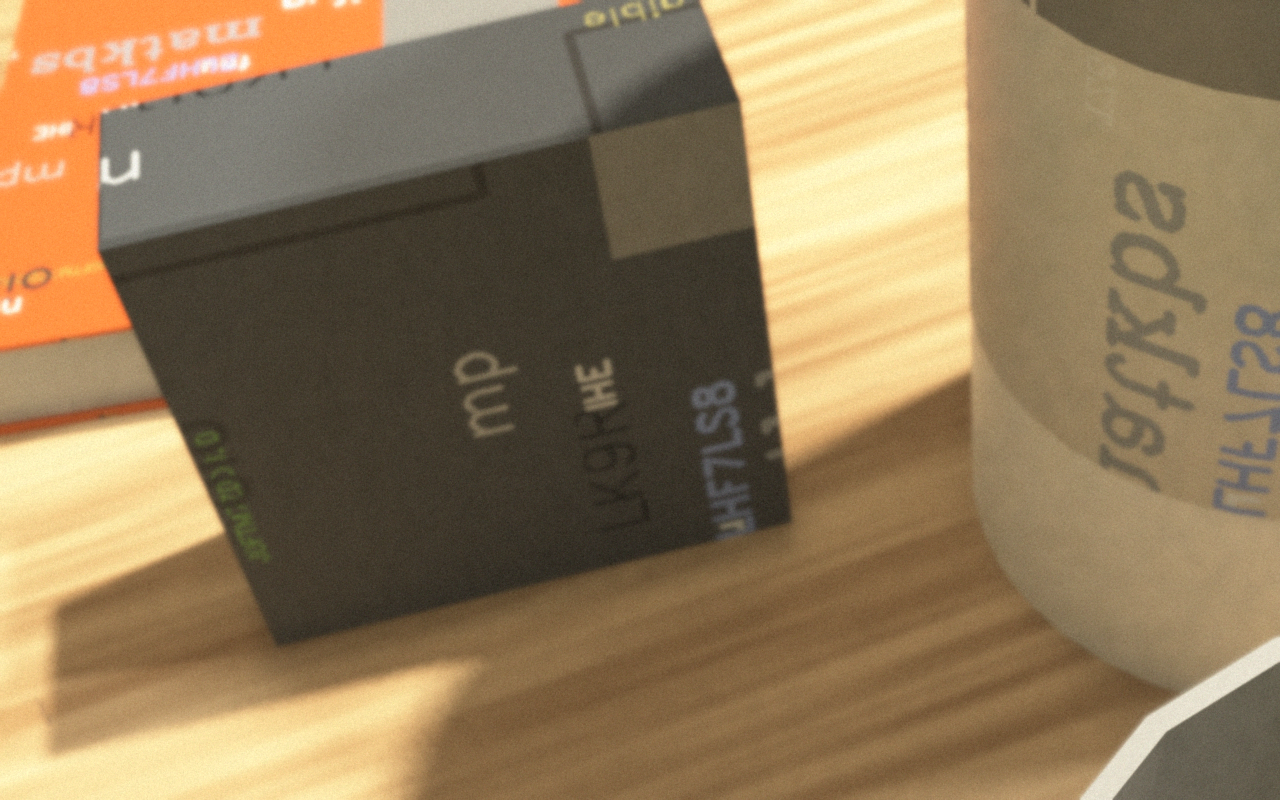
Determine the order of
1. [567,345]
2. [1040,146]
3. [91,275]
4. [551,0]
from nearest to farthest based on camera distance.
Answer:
[1040,146]
[567,345]
[91,275]
[551,0]

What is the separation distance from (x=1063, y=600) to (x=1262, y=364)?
0.064 meters

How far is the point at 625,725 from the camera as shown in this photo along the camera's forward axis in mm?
273

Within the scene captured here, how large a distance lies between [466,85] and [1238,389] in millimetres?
103

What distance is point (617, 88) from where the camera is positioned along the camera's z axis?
0.789ft

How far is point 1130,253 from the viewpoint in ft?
0.703

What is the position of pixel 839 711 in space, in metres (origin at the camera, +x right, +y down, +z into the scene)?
(0.028, 0.044, 0.270)

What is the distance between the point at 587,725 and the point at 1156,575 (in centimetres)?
8.3

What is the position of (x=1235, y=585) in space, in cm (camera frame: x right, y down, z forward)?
(7.7, 2.4, 24.4)

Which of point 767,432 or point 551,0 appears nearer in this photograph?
point 767,432

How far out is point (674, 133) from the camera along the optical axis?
0.780 feet

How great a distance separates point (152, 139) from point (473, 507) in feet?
0.232

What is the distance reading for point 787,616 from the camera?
28.3 cm

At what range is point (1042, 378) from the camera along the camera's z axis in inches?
9.55

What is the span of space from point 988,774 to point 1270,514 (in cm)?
5.5

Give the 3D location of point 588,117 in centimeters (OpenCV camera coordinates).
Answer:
(-0.6, -3.5, 23.7)

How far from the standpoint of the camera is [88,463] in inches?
12.84

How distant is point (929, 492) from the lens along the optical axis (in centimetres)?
29.6

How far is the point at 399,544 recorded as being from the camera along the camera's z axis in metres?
0.280

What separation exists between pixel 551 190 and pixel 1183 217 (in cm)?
7.9

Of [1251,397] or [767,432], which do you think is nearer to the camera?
[1251,397]

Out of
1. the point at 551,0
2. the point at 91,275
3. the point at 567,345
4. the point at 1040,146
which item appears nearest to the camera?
the point at 1040,146

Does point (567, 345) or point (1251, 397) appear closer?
point (1251, 397)
